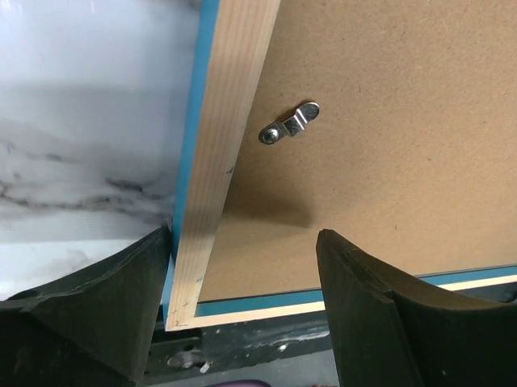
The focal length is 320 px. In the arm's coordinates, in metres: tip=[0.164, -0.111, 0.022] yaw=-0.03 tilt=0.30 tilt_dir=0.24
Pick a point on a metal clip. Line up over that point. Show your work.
Metal clip: at (308, 112)
Where the gripper would land: (244, 229)
Offset right in the image ≈ 0.026 m
Offset up in the image ≈ 0.058 m
Image right, in the arm's axes = (cos(yaw), sin(yaw)) = (cos(-0.03), sin(-0.03)) = (1.000, -0.030)
Image up, in the arm's axes = (-sin(yaw), cos(yaw)) = (0.030, 1.000)
Move = offset right × image right + offset up × image up = 0.026 × (1.000, -0.030) + 0.058 × (0.030, 1.000) = (0.028, 0.057) m
Goal = tip + move = (0.164, -0.111) + (0.028, 0.057) = (0.192, -0.054) m
Distance to move = √(0.028² + 0.057²) = 0.064 m
Already lined up (within 0.02 m)? 0.064 ≥ 0.02, so no
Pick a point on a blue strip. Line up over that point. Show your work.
Blue strip: at (203, 56)
Where the gripper would land: (244, 229)
Offset right in the image ≈ -0.010 m
Offset up in the image ≈ 0.085 m
Image right, in the arm's axes = (cos(yaw), sin(yaw)) = (cos(-0.03), sin(-0.03)) = (1.000, -0.030)
Image up, in the arm's axes = (-sin(yaw), cos(yaw)) = (0.030, 1.000)
Move = offset right × image right + offset up × image up = -0.010 × (1.000, -0.030) + 0.085 × (0.030, 1.000) = (-0.007, 0.085) m
Goal = tip + move = (0.164, -0.111) + (-0.007, 0.085) = (0.157, -0.026) m
Distance to move = √((-0.007)² + 0.085²) = 0.085 m
Already lined up (within 0.02 m)? 0.085 ≥ 0.02, so no
